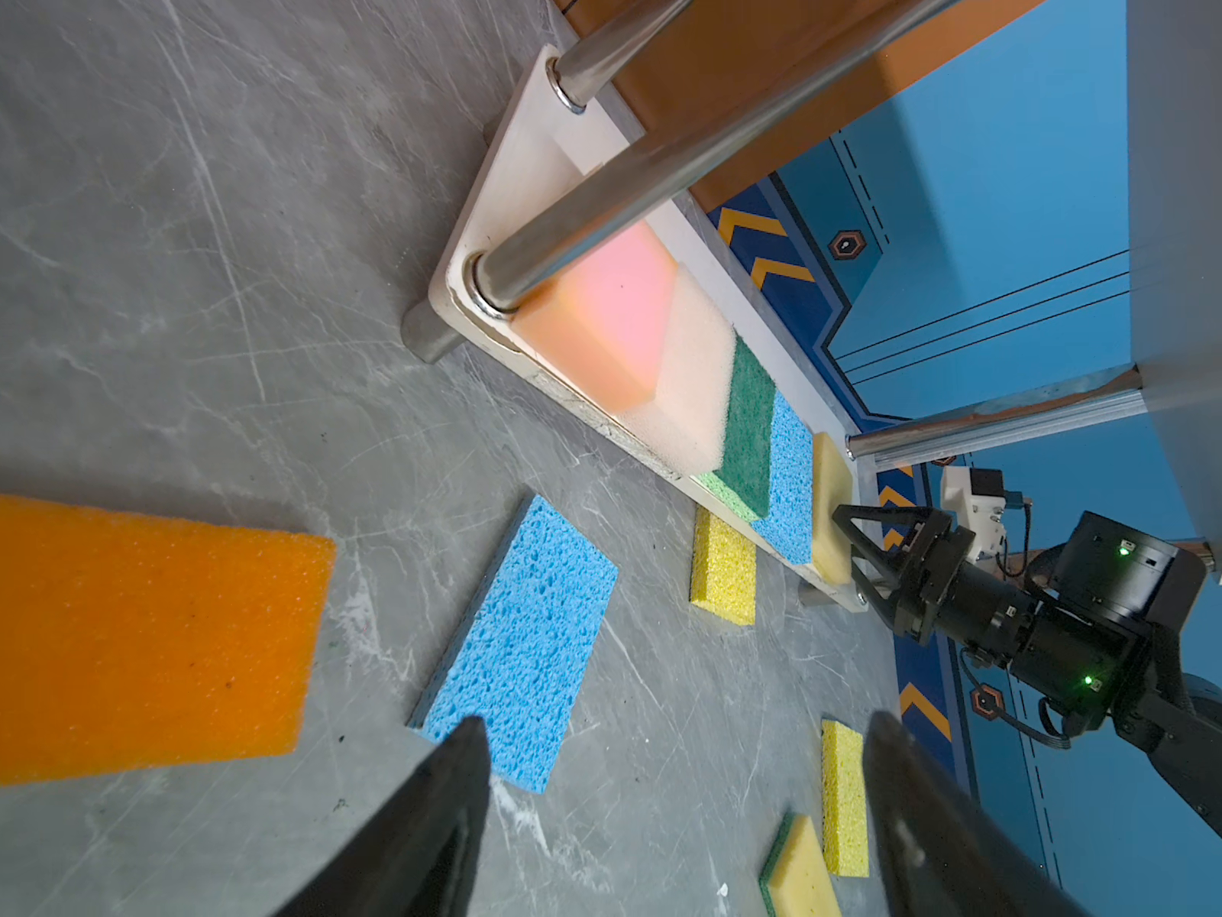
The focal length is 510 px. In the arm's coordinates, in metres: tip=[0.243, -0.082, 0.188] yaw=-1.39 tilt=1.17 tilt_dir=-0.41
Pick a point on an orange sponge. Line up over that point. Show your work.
Orange sponge: at (124, 635)
Where the gripper would land: (313, 719)
Error right in the picture ≈ -0.055 m
Error up in the picture ≈ 0.023 m
Picture right, in the arm's axes = (cos(yaw), sin(yaw)) = (cos(-1.39), sin(-1.39)) = (0.180, -0.984)
Picture up, in the arm's axes = (-sin(yaw), cos(yaw)) = (0.984, 0.180)
Move = error right × picture right + error up × picture up = -0.055 × (0.180, -0.984) + 0.023 × (0.984, 0.180) = (0.013, 0.058) m
Goal = tip + move = (0.243, -0.082) + (0.013, 0.058) = (0.256, -0.024) m
Length of the move = √(0.013² + 0.058²) = 0.059 m
Lined up before moving (within 0.02 m)? 0.059 ≥ 0.02, so no
